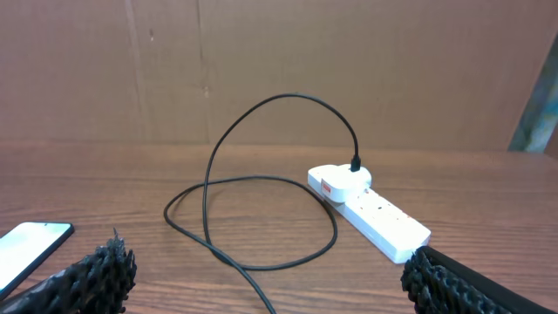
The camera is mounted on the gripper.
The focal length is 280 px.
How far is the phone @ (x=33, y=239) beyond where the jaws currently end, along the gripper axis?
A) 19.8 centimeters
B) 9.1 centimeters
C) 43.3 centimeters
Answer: A
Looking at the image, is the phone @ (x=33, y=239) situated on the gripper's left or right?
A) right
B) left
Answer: B
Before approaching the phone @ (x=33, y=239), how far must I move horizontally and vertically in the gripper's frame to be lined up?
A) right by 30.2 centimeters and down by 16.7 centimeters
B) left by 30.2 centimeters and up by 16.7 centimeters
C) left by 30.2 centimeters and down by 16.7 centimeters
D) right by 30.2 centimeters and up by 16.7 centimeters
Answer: C
